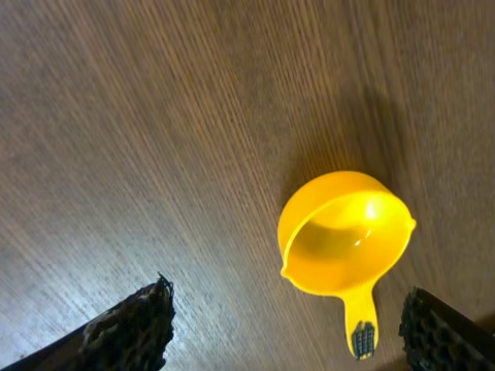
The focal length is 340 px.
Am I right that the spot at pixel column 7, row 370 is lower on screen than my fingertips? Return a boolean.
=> True.
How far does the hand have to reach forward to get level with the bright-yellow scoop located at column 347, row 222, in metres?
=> 0.089 m forward.
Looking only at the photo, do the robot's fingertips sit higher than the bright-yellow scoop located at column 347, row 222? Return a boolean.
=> False.
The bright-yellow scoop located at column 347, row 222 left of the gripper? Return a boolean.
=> False
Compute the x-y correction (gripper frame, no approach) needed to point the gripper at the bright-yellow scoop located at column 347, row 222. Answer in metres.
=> 0.031 m right, 0.028 m down.
